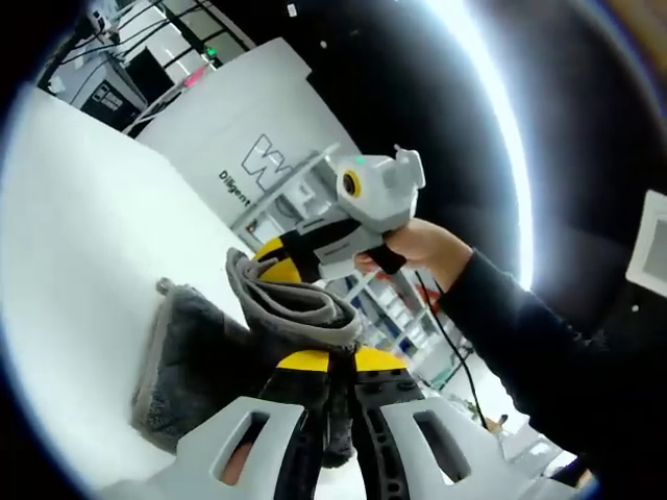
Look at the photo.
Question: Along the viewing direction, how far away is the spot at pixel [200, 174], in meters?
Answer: It's 2.096 meters away.

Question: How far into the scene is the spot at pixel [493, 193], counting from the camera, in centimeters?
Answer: I'd estimate 199.7 centimeters.

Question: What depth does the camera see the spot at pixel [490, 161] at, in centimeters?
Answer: 174.6 centimeters.

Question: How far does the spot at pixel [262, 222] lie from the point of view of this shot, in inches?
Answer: Looks like 90.4 inches.

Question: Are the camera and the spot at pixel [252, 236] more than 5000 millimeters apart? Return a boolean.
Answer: False

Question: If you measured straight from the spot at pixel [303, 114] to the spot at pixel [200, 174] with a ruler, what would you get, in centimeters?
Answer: ~150.1 centimeters

